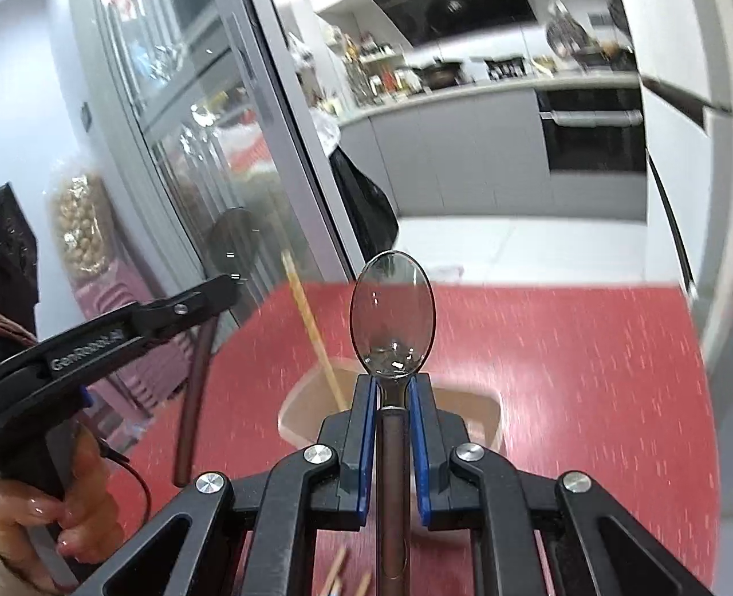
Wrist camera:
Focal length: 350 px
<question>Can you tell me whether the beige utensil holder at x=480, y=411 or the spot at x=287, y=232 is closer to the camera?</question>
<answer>The beige utensil holder at x=480, y=411.</answer>
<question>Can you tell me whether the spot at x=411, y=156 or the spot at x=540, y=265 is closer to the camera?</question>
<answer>The spot at x=540, y=265.</answer>
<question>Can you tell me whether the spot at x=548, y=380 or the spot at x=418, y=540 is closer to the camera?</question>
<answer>The spot at x=418, y=540.</answer>
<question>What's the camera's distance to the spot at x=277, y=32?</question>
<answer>Depth: 46.5 cm.</answer>
